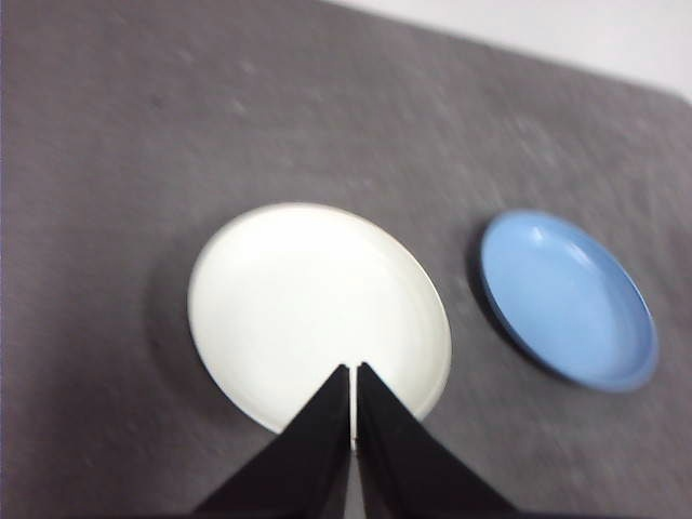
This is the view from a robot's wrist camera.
Q1. Does dragging the blue plate near (563, 296) leftward take it away from the middle of the image?
A1. No.

Q2. In an upside-down mirrored copy of this picture, flipped only top to bottom, which half holds the blue plate near (563, 296): right or left?
A2. Right.

